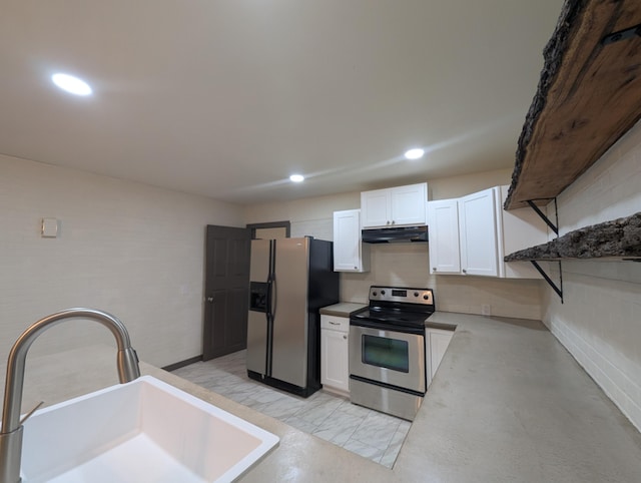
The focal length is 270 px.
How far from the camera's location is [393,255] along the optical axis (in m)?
3.29

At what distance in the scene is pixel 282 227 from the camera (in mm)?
4270

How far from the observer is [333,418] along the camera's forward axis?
2543 mm

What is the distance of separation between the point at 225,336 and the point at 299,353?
169 cm

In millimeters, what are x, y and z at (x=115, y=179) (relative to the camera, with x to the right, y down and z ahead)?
(-2357, -709, 3111)

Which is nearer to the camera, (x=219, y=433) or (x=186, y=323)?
(x=219, y=433)

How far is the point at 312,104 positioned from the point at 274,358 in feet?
8.80

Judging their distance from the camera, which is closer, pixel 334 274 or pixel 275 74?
pixel 275 74

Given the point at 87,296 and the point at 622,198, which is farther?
the point at 87,296

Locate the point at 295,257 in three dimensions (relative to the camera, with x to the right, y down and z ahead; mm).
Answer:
(-280, 177, 3080)

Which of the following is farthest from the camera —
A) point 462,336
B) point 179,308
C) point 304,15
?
point 179,308

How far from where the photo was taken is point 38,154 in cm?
241

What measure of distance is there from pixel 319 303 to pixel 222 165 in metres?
1.84

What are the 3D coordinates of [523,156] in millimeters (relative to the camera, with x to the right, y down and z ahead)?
(777, -324, 1036)

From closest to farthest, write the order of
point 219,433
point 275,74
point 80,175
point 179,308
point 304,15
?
point 219,433 → point 304,15 → point 275,74 → point 80,175 → point 179,308

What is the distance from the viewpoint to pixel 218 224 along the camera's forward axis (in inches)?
168

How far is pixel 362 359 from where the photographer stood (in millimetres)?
2756

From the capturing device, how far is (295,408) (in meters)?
2.71

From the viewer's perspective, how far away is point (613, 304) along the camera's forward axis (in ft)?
3.33

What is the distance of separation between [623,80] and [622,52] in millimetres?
139

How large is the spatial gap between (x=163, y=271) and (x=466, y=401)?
361 centimetres

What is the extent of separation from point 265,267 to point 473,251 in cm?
222

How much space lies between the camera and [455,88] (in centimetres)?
149
